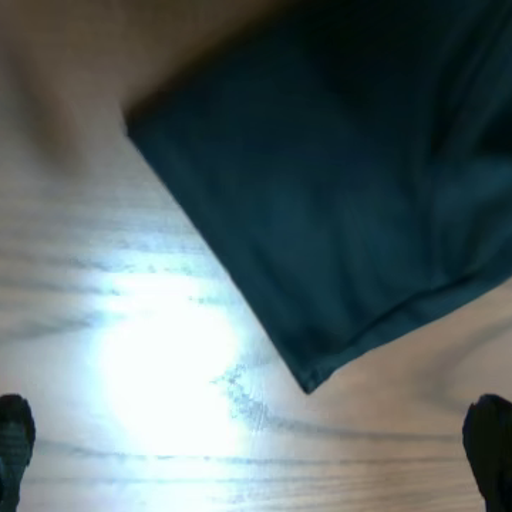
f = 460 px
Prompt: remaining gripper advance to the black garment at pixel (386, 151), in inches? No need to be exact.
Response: I'd say 4 in.

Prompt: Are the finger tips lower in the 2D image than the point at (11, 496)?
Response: No.

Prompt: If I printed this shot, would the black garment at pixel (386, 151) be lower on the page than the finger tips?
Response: No.

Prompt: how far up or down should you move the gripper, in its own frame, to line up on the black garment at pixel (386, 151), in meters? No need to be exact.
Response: Go 0.03 m up.

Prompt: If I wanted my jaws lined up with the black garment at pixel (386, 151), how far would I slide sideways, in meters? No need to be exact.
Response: Around 0.05 m right.

